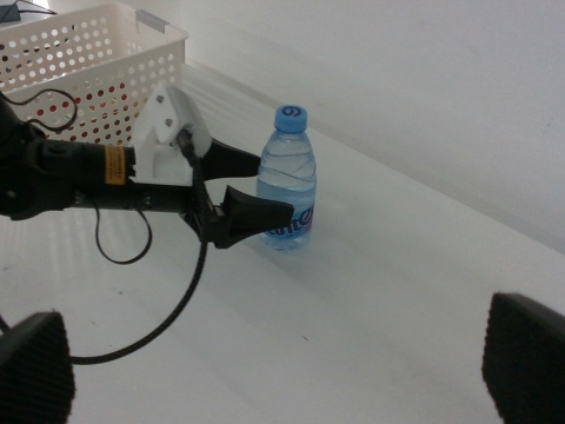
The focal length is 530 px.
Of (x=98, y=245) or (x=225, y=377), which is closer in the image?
(x=225, y=377)

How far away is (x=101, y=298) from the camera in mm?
541

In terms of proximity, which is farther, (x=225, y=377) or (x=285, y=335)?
(x=285, y=335)

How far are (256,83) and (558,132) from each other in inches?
19.90

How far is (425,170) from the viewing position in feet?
2.534

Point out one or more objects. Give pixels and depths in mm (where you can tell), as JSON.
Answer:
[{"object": "white basket", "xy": [71, 53], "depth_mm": 785}, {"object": "upright water bottle", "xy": [288, 177]}, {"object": "white desk", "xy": [389, 318], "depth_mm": 550}]

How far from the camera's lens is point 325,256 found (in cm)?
60.8

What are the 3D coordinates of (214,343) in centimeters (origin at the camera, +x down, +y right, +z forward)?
(12.6, -6.5, 50.8)

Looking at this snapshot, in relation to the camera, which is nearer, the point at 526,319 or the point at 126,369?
the point at 526,319

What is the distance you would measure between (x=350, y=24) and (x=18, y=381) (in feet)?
2.384

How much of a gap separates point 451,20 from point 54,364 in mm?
644

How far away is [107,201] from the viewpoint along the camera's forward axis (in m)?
0.441

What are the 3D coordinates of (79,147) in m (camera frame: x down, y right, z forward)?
(-0.052, -0.165, 0.428)

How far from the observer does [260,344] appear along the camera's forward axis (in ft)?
1.675

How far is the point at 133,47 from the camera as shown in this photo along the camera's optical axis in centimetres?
80.9

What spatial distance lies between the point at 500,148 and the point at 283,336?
0.371 meters

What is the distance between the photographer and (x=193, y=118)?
42.8cm

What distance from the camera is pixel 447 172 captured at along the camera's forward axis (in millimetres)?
748
